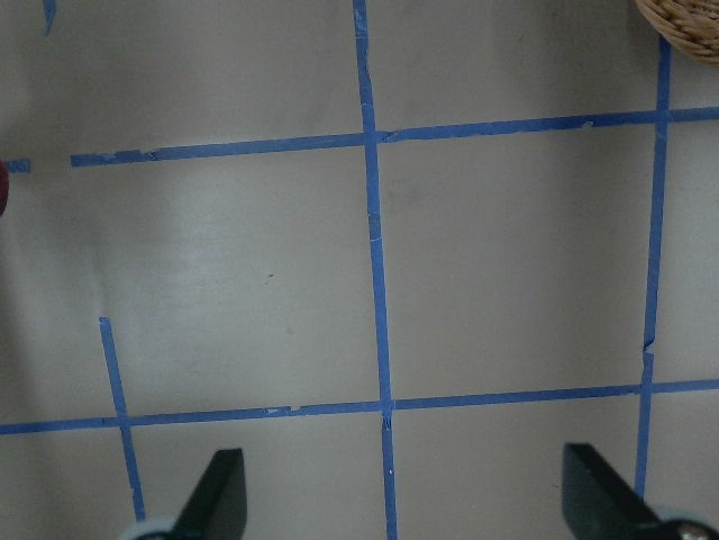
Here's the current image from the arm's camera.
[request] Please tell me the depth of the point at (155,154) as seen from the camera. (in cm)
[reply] It's 42.8 centimeters away.
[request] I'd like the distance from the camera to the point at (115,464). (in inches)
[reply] The depth is 19.5 inches.
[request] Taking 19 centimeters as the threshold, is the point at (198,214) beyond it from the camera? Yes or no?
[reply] yes
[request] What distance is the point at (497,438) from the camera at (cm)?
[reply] I'd say 48.5 centimeters.
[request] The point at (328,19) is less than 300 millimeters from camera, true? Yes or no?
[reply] no
